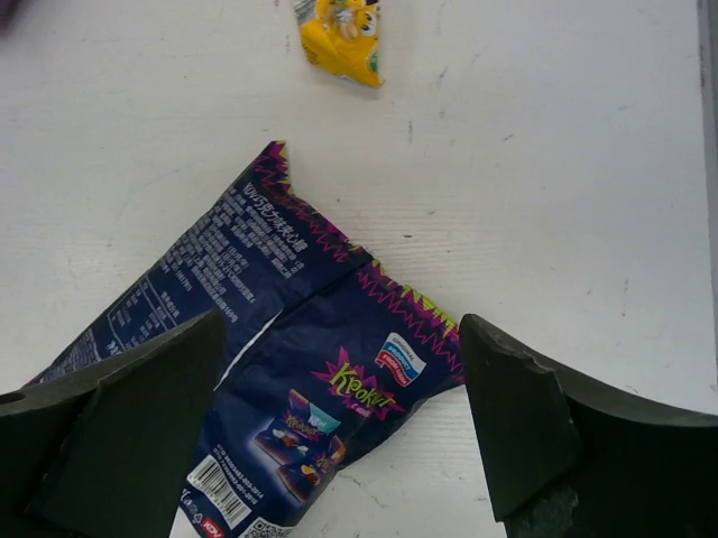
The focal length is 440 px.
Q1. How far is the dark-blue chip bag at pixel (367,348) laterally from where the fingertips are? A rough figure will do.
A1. Right 1 cm.

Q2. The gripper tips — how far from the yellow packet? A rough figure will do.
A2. 20 cm.

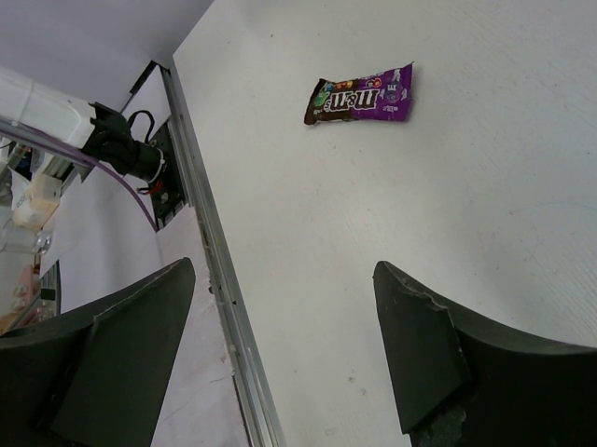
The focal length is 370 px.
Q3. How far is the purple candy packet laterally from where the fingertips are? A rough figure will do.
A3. Right 9 cm.

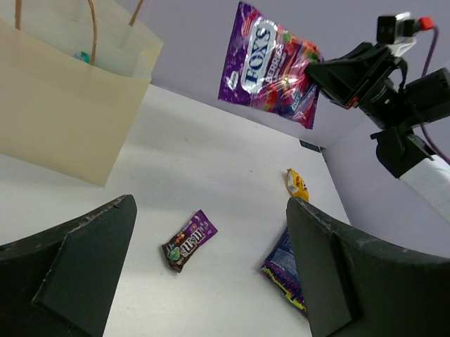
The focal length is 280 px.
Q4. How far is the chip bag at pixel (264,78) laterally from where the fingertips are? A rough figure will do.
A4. Right 7 cm.

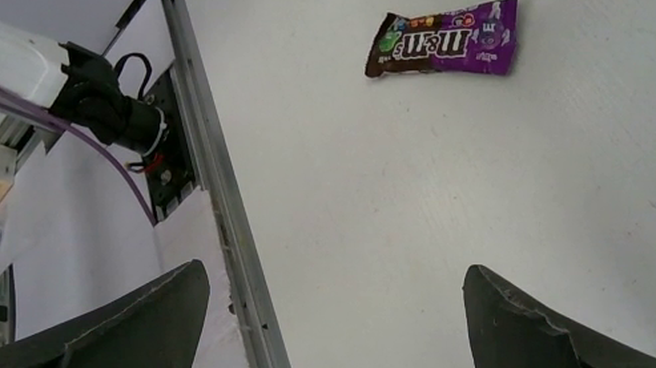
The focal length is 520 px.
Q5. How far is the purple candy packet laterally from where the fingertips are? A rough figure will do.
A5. Right 9 cm.

